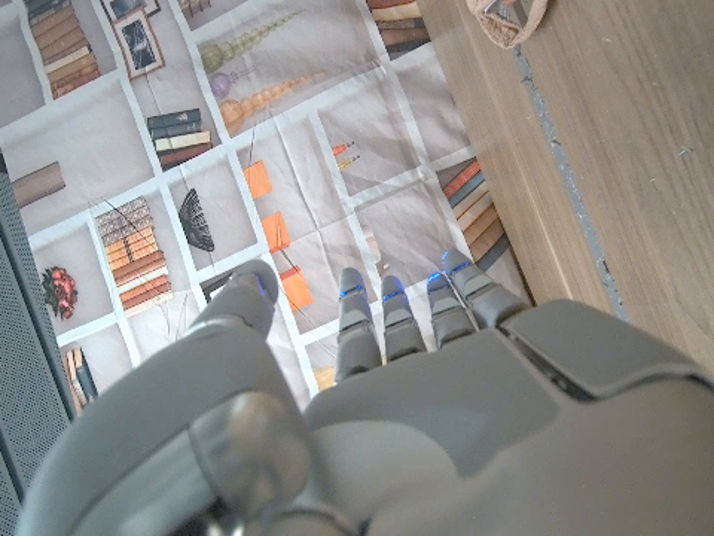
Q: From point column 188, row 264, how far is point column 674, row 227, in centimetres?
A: 66.8
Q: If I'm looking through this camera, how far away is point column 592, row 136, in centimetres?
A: 22.9
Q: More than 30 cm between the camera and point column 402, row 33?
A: yes
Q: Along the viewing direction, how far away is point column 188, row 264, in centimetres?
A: 63.5
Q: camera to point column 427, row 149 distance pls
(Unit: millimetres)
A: 563
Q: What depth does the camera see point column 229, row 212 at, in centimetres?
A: 62.6
